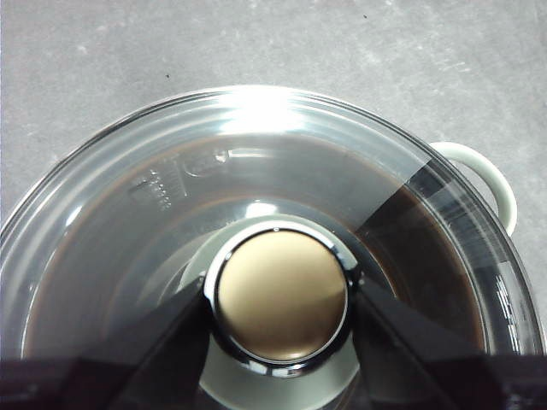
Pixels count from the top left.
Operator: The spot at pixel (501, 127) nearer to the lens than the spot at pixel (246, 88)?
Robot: No.
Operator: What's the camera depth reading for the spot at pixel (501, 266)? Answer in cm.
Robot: 18.9 centimeters.
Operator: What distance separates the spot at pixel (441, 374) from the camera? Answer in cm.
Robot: 7.4 centimeters.
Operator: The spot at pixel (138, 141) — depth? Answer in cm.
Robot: 20.2 centimeters.
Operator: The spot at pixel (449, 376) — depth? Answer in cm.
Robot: 7.1 centimeters.
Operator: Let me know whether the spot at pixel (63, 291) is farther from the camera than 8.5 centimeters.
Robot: Yes.
